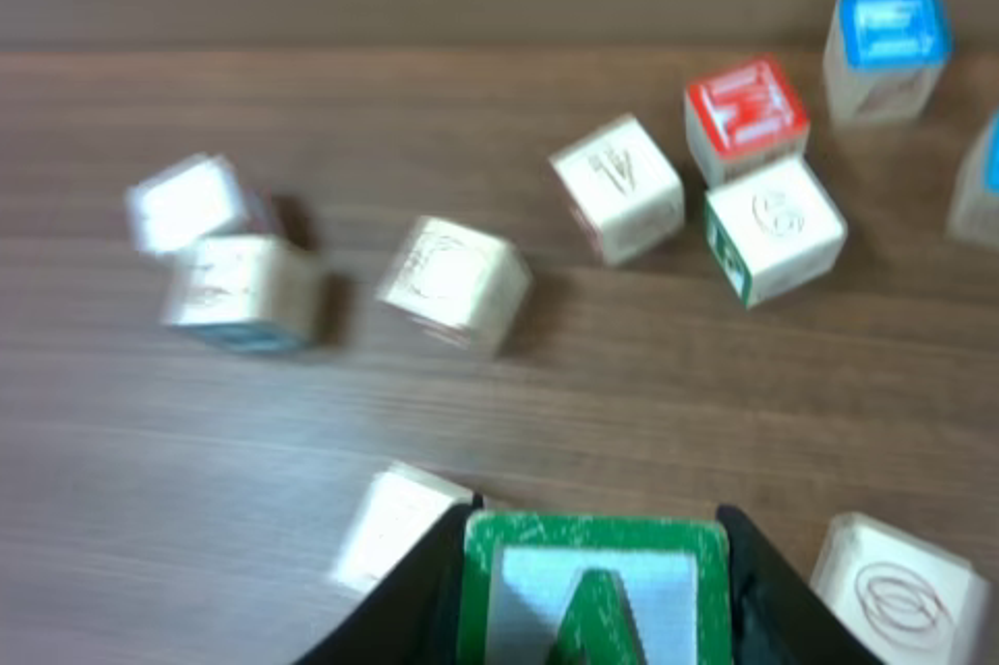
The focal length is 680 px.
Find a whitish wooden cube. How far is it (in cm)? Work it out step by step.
Location: (749, 123)
Endpoints: (725, 72), (761, 165)
Size in pixels = √((761 − 725)² + (165 − 72)²) = 100 px
Real size ≈ 3.3 cm
Depth = focal length × real size / size in pixels = 680 × 3.3 / 100 = 22.4 cm
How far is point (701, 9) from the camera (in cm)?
24.8
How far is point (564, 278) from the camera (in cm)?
23.5
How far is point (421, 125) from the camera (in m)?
0.269
